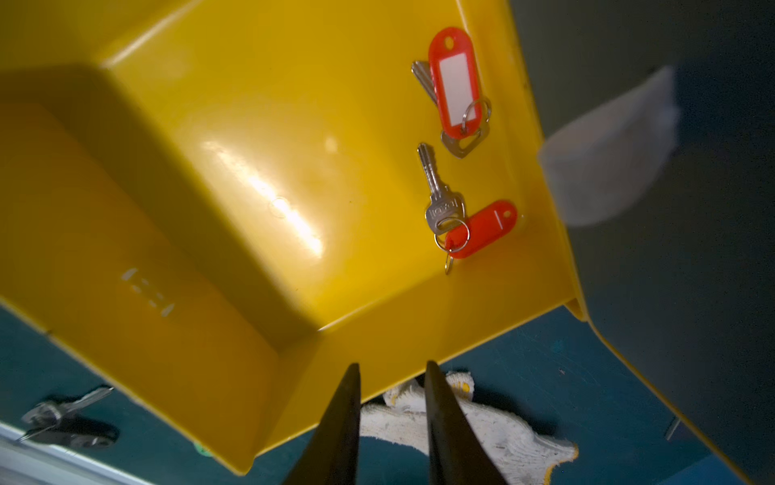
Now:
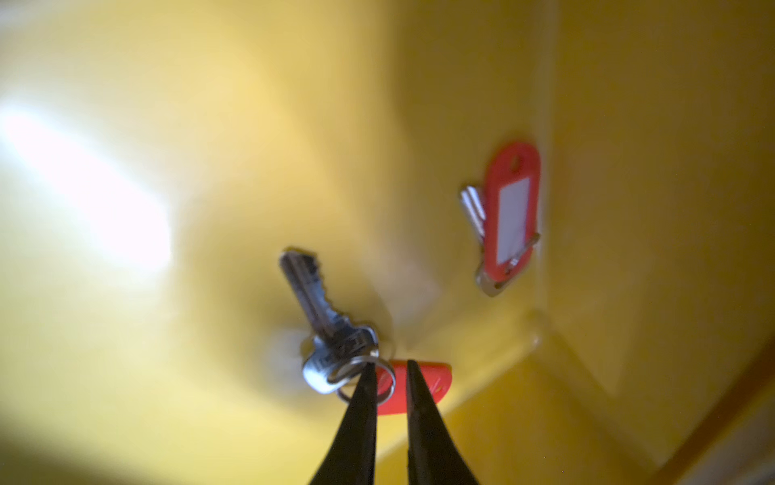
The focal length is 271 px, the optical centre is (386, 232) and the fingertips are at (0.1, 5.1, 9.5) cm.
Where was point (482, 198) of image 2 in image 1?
[428, 70]
